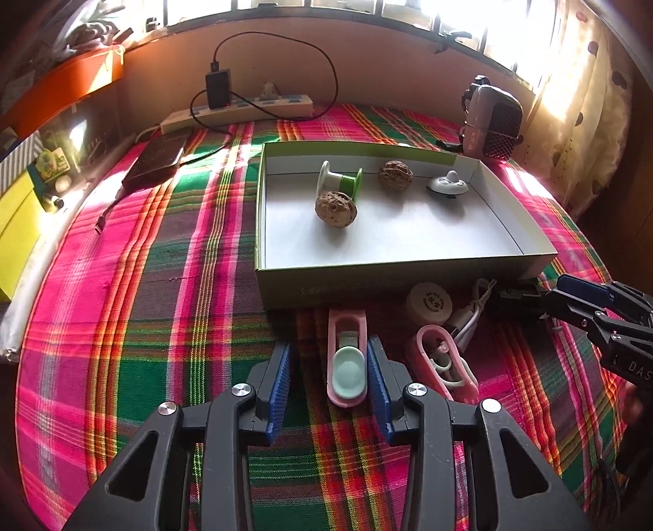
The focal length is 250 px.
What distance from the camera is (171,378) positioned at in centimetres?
10.9

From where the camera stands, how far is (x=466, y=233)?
197 mm

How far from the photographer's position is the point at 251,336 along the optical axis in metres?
0.13

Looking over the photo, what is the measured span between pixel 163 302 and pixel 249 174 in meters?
0.15

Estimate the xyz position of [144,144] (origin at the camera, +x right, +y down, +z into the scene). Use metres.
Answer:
(-0.301, -0.220, 0.292)

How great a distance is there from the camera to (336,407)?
0.364 feet

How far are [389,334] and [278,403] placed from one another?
0.258 feet

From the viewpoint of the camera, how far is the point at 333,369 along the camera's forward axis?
0.371 feet

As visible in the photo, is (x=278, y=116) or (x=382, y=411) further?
(x=278, y=116)

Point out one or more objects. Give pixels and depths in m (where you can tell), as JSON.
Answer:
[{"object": "dark power bank", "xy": [157, 161], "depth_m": 0.220}, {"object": "cream disc", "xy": [429, 304], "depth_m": 0.128}, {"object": "white cable", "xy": [469, 319]}, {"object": "shallow box", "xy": [367, 281], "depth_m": 0.128}, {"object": "green spool", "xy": [345, 184], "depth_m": 0.180}]

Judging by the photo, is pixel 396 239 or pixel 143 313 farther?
pixel 396 239

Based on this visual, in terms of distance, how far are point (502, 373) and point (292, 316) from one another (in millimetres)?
138

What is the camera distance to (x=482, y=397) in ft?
0.38

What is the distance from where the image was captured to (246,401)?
0.07 m

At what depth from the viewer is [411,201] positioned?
0.703 ft

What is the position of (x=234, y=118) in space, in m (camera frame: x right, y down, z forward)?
(-0.145, -0.249, 0.318)

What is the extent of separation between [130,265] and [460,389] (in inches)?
9.08

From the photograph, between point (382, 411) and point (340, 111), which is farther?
point (340, 111)
